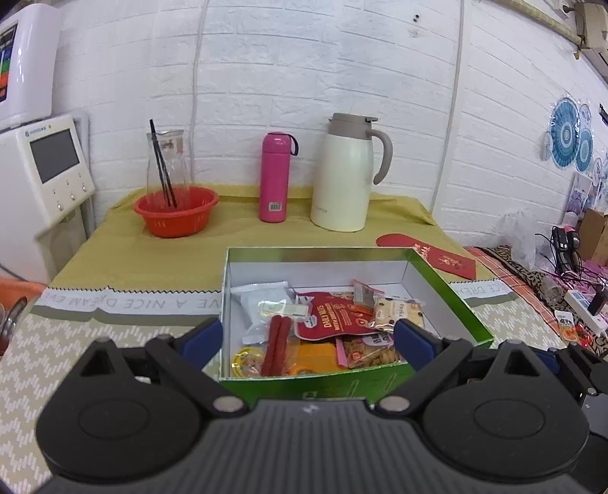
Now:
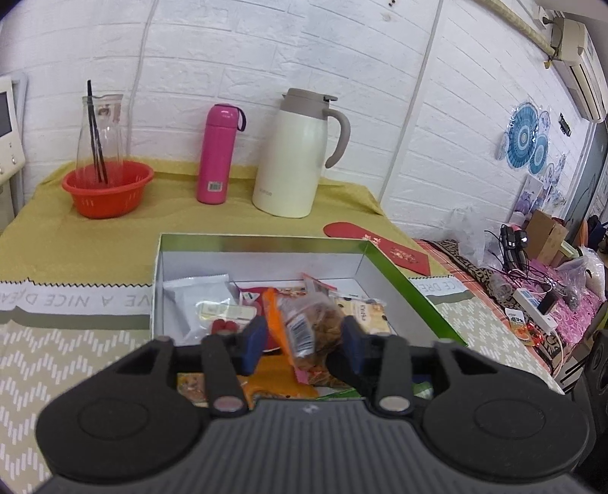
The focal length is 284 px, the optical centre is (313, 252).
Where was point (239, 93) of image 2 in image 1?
[289, 120]
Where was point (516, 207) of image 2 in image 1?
[567, 207]
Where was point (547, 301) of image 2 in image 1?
[596, 301]
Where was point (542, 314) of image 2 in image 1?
[592, 314]
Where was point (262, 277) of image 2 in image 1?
[317, 283]
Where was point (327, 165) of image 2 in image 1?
[375, 182]
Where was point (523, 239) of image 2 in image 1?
[575, 240]
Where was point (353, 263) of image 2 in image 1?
[399, 269]
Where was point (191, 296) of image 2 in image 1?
[254, 298]
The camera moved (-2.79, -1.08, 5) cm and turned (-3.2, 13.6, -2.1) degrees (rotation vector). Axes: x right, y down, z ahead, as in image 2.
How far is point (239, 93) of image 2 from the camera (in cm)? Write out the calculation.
Same point in image 1: (289, 120)
Lens distortion: too large to triangulate
Estimated depth ≈ 50.9 cm
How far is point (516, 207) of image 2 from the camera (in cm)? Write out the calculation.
Same point in image 1: (567, 207)
Lens distortion: too large to triangulate
Estimated depth ≈ 112.8 cm
